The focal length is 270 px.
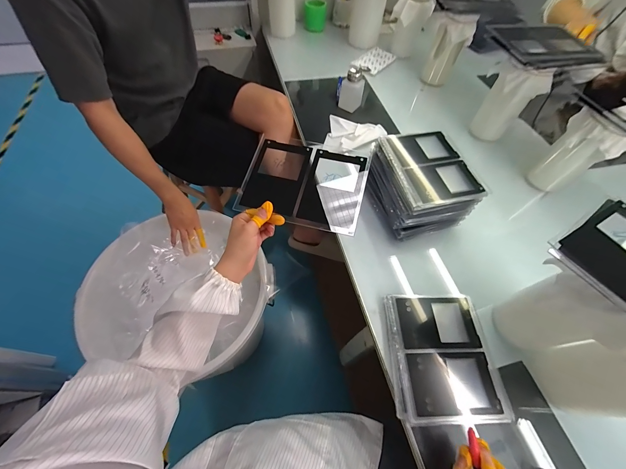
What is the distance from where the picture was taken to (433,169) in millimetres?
561

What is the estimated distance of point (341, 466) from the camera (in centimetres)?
44.0

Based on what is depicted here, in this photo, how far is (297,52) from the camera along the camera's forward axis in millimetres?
1068

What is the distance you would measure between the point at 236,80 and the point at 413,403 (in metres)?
1.028

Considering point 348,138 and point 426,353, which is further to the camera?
point 348,138

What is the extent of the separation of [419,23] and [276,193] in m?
0.795

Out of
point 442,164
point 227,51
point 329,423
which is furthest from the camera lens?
point 227,51

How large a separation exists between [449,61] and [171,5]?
0.833 meters

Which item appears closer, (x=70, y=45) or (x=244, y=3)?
(x=70, y=45)

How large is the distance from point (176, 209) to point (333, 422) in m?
0.667

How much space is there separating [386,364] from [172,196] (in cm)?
68.2

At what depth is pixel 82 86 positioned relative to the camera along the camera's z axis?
57.6cm

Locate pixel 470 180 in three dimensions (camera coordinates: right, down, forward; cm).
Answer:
(32.2, -11.0, 54.5)

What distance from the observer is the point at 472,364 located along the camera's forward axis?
0.462m

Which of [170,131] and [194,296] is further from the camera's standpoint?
[170,131]

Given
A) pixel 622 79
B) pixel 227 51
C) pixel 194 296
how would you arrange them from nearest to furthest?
pixel 194 296, pixel 622 79, pixel 227 51

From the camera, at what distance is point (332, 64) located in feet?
3.564

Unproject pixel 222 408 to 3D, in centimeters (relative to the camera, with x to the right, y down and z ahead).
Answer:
(-34.6, 66.4, 101.5)

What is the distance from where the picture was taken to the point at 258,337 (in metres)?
1.176

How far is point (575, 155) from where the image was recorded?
0.612 metres

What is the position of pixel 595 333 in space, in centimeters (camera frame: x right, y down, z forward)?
(38.9, 13.7, 36.6)

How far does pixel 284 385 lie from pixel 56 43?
1282 mm

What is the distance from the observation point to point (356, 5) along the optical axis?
959 mm
